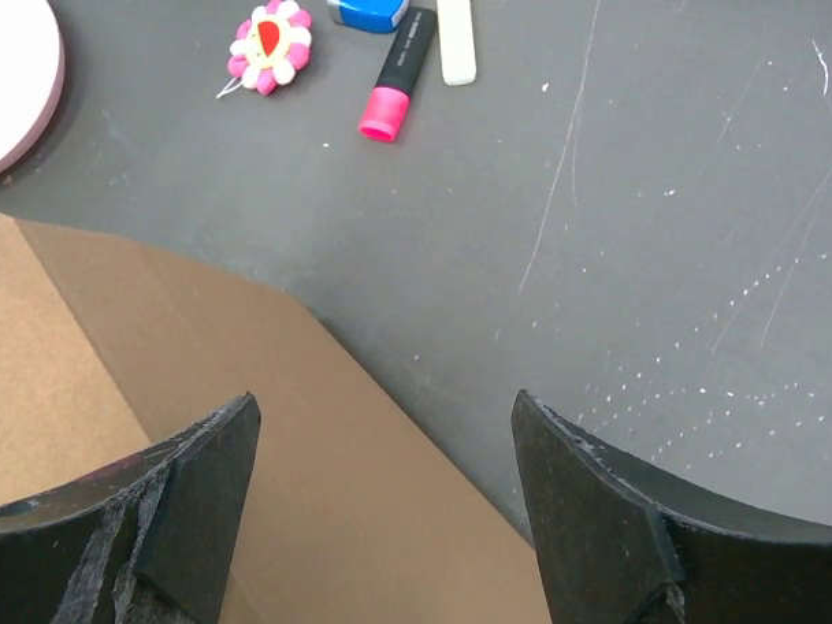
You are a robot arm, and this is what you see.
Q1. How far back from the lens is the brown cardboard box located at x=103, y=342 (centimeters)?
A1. 15.2 centimeters

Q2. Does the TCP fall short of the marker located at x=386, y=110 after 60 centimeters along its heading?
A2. No

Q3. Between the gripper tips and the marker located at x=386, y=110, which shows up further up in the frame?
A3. The marker located at x=386, y=110

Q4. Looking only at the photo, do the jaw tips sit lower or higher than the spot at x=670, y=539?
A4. Higher

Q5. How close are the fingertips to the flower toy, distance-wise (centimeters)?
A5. 33.9 centimeters

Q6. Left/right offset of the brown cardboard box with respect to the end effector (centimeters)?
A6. Left by 8.1 centimeters

